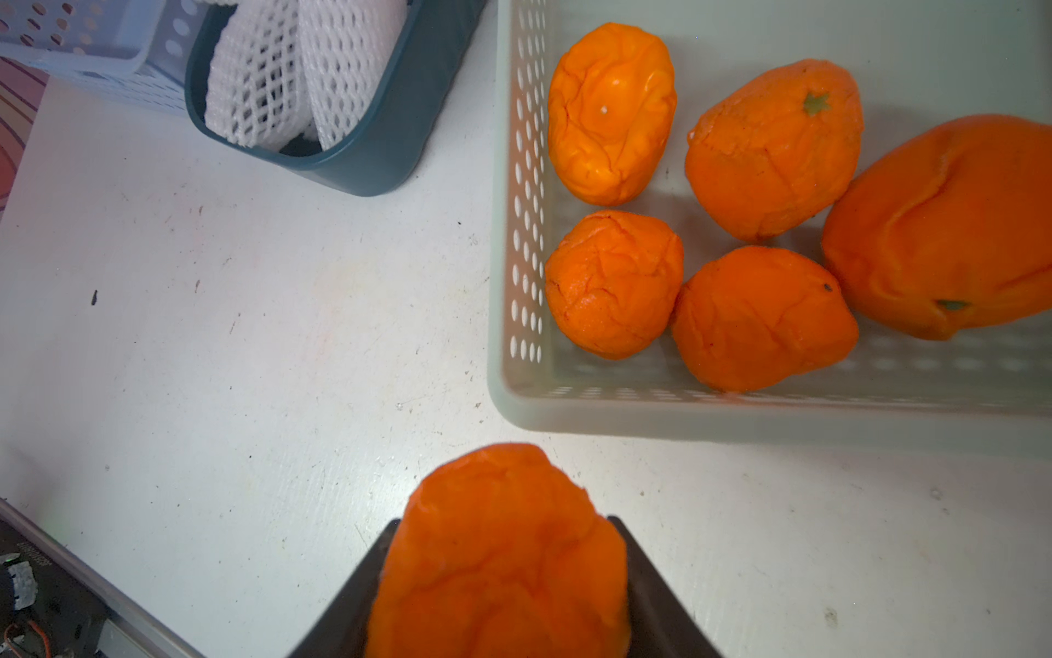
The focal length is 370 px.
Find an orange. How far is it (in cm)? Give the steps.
Pixel: (611, 97)
Edge pixels: (548, 102), (670, 127)
Apparent size = √((670 - 548)² + (127 - 102)²) = 125 px
Physical size ≈ 6.0 cm
Distance from the camera = focal length · physical size / apparent size = 370 · 6.0 / 125 = 17.8 cm
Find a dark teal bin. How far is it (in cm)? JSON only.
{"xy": [367, 165], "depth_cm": 22.8}
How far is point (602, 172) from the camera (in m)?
0.178
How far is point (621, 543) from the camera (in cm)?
7.7
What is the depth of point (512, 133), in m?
0.164
